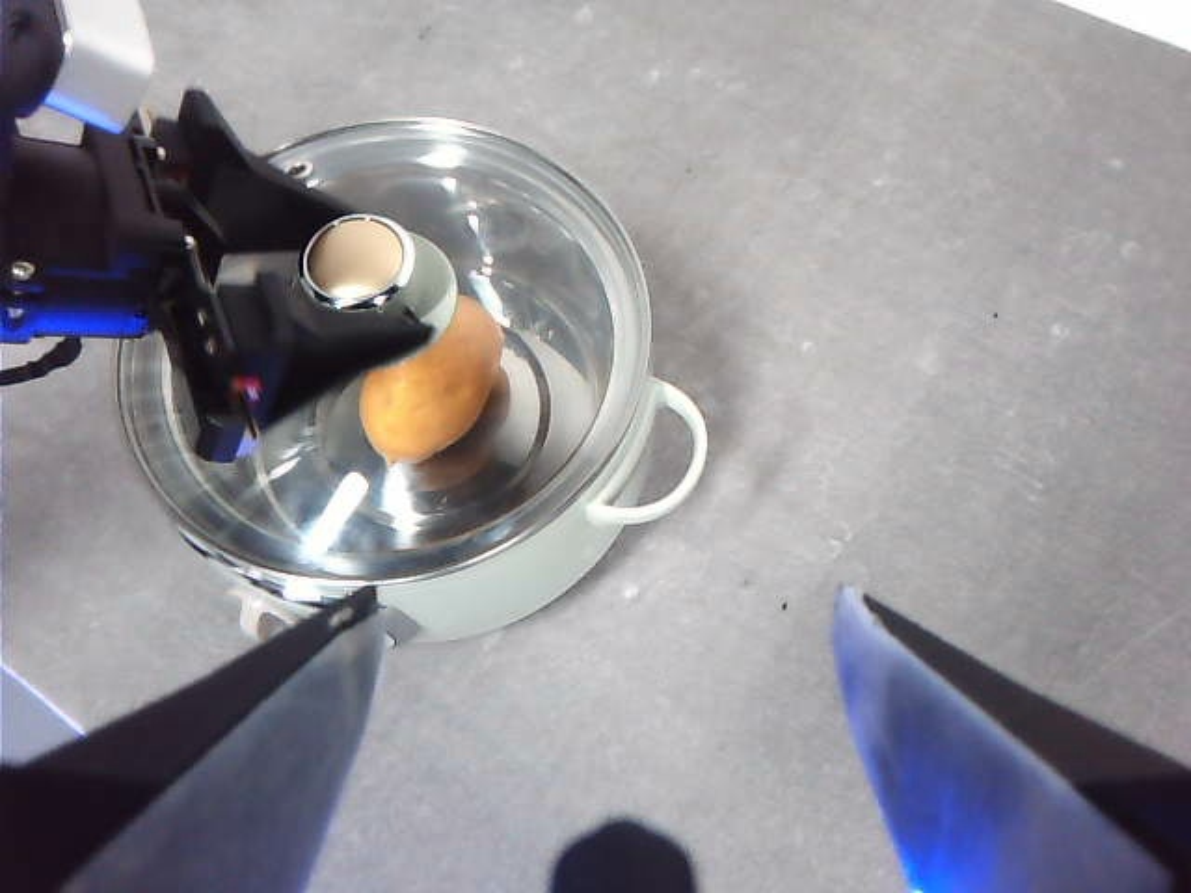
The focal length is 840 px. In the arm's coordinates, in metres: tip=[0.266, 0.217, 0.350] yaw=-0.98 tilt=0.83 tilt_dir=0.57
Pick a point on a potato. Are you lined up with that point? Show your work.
Potato: pixel (432, 389)
Where the gripper would land if lowered vertically: (587, 778)
Error right in the image ≈ -0.080 m
Error up in the image ≈ 0.167 m
Image right, in the arm's axes = (cos(yaw), sin(yaw)) = (cos(-0.98), sin(-0.98)) = (0.557, -0.830)
Image up, in the arm's axes = (-sin(yaw), cos(yaw)) = (0.830, 0.557)
Move = error right × image right + error up × image up = -0.080 × (0.557, -0.830) + 0.167 × (0.830, 0.557) = (0.094, 0.159) m
New position = tip + move = (0.266, 0.217) + (0.094, 0.159) = (0.360, 0.376) m
Distance to move = √(0.094² + 0.159²) = 0.185 m
Lined up (within 0.02 m)? 0.185 ≥ 0.02, so no
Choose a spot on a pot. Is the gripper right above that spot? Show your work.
Pot: pixel (561, 560)
Where the gripper would land if lowered vertically: (587, 778)
Error right in the image ≈ -0.016 m
Error up in the image ≈ 0.090 m
Image right, in the arm's axes = (cos(yaw), sin(yaw)) = (cos(-0.98), sin(-0.98)) = (0.557, -0.830)
Image up, in the arm's axes = (-sin(yaw), cos(yaw)) = (0.830, 0.557)
Move = error right × image right + error up × image up = -0.016 × (0.557, -0.830) + 0.090 × (0.830, 0.557) = (0.066, 0.063) m
New position = tip + move = (0.266, 0.217) + (0.066, 0.063) = (0.332, 0.280) m
Distance to move = √(0.066² + 0.063²) = 0.091 m
Lined up (within 0.02 m)? 0.091 ≥ 0.02, so no
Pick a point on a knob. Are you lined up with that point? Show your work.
Knob: pixel (358, 261)
Where the gripper would land if lowered vertically: (587, 778)
Error right in the image ≈ -0.095 m
Error up in the image ≈ 0.174 m
Image right, in the arm's axes = (cos(yaw), sin(yaw)) = (cos(-0.98), sin(-0.98)) = (0.557, -0.830)
Image up, in the arm's axes = (-sin(yaw), cos(yaw)) = (0.830, 0.557)
Move = error right × image right + error up × image up = -0.095 × (0.557, -0.830) + 0.174 × (0.830, 0.557) = (0.092, 0.176) m
New position = tip + move = (0.266, 0.217) + (0.092, 0.176) = (0.358, 0.393) m
Distance to move = √(0.092² + 0.176²) = 0.199 m
Lined up (within 0.02 m)? 0.199 ≥ 0.02, so no
